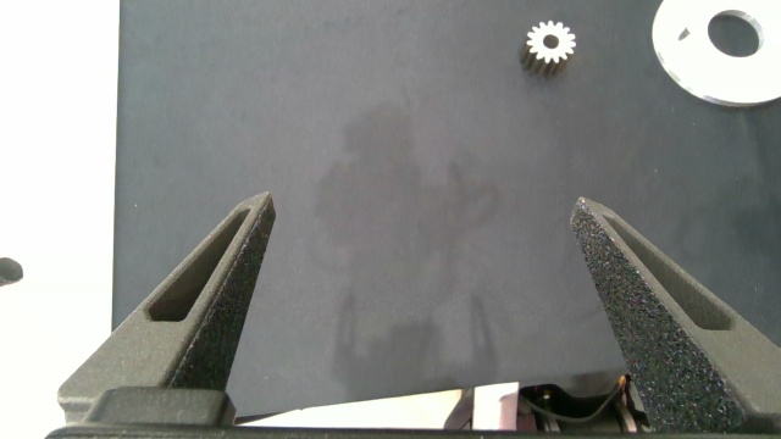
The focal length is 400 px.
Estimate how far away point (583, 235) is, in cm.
12.0
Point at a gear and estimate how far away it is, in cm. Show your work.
Pixel: (549, 46)
Edge pixels: (527, 34), (565, 61)
Size in pixels = √((565 − 527)² + (61 − 34)²) = 47 px
Physical size ≈ 4.1 cm
Depth = focal length × physical size ÷ size in pixels = 400 × 4.1 ÷ 47 = 34.9 cm
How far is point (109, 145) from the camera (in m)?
0.372
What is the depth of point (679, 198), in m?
0.342
